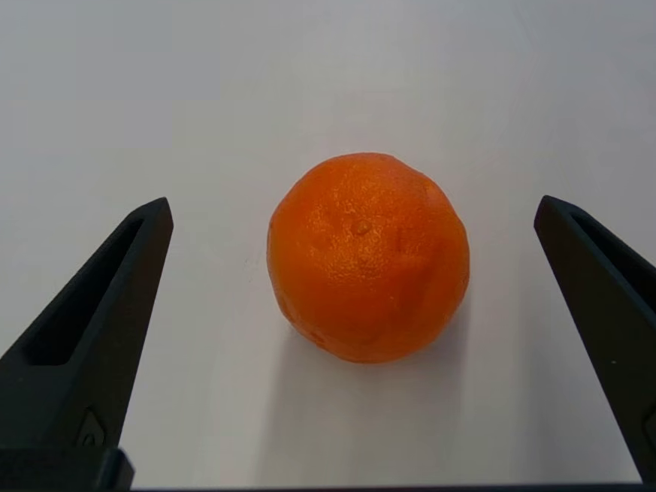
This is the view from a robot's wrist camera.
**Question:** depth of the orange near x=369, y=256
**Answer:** 14.8 centimeters.

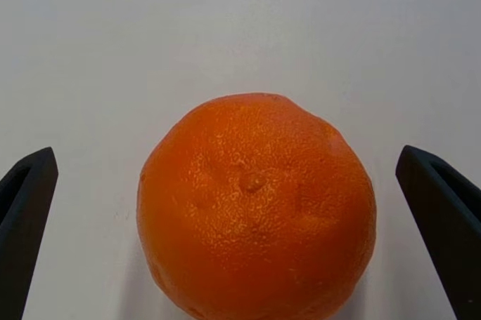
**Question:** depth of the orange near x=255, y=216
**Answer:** 11.2 centimeters.

